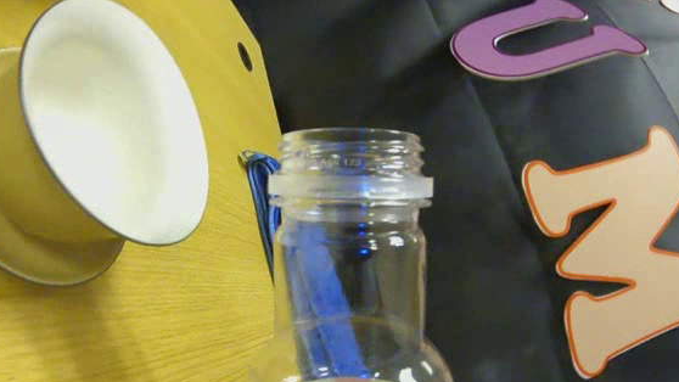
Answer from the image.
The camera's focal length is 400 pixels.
From the viewpoint of this photo, the point at 560,357 is forty-five centimetres away.
The distance between the lens and the point at 183,320 is twenty-two centimetres.
The estimated depth of the point at 585,348 from the camera is forty-four centimetres.
Looking through the camera, the point at 678,268 is about forty-three centimetres away.
The scene depth at the point at 489,355 is forty-eight centimetres.
The scene depth at the point at 632,29 is fifty-nine centimetres.
Relative to the camera, the point at 595,16 sits at a depth of sixty-one centimetres.
Taking depth into account, the point at 489,355 and the point at 183,320 are forty-four centimetres apart.
